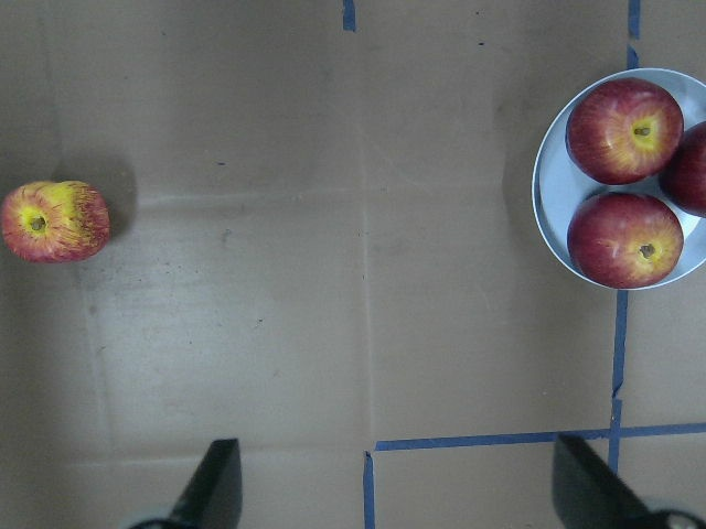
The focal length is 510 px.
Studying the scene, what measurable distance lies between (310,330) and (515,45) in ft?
0.978

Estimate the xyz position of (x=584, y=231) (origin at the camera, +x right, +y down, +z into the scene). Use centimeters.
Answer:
(18.2, -2.7, 40.6)

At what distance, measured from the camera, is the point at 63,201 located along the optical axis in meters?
0.378

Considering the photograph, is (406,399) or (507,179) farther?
(406,399)

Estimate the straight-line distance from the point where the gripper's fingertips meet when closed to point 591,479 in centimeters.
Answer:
6.0

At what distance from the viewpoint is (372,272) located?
1.489ft

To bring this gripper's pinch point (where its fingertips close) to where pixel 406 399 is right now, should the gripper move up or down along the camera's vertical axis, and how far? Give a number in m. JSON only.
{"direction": "down", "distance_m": 0.067}

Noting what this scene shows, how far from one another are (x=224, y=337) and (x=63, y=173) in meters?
0.195

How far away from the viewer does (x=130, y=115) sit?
42.5 cm

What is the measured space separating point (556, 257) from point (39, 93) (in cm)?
46.1

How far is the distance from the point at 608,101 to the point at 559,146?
6.3 cm

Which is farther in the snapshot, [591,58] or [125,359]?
[125,359]

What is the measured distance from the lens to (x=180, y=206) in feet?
1.442

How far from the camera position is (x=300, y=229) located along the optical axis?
0.446 m

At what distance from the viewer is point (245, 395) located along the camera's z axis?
0.472 m

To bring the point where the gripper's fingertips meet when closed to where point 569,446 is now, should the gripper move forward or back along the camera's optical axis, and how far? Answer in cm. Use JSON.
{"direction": "back", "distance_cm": 2.6}

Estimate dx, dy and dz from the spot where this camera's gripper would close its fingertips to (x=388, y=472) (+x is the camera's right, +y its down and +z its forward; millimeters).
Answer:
(21, 140, 329)

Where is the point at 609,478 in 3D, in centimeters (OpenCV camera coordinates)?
(5.9, 4.9, 11.8)

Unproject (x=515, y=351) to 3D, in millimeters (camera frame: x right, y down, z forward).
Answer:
(148, 78, 470)

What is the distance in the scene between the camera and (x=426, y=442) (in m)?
0.485

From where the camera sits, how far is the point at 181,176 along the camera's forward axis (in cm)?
43.5

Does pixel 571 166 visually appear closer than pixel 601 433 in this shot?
Yes

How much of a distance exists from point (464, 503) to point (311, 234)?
30.1cm

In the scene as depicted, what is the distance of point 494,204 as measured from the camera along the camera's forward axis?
0.445m

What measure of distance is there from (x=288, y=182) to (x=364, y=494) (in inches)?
12.00
